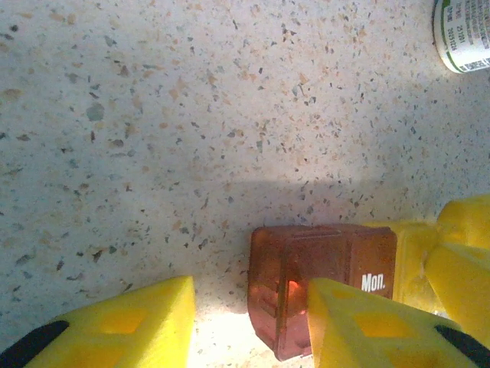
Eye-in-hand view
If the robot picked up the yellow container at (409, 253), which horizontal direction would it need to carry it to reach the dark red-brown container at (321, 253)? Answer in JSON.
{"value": "left"}
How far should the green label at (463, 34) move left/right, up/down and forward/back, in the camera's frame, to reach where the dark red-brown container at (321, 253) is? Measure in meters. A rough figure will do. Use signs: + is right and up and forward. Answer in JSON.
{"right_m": -0.09, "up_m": -0.10, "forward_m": -0.06}
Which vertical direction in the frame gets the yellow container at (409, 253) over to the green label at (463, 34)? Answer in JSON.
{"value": "up"}
